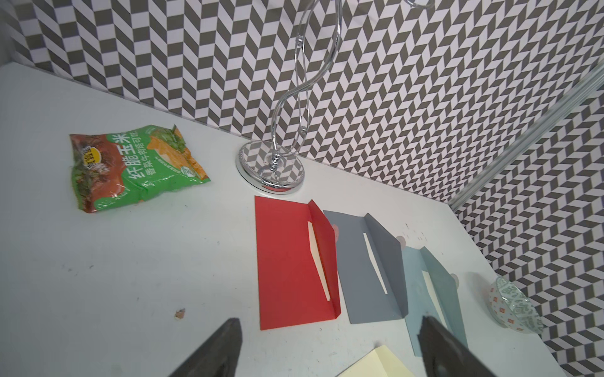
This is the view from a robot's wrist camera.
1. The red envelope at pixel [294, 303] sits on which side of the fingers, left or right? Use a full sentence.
To grasp the red envelope at pixel [294, 303], the jaws have to slide left.
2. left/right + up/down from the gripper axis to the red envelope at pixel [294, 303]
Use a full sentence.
Move the gripper 0.039 m to the left and 0.178 m down.
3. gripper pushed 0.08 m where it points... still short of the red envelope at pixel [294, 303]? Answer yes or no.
yes
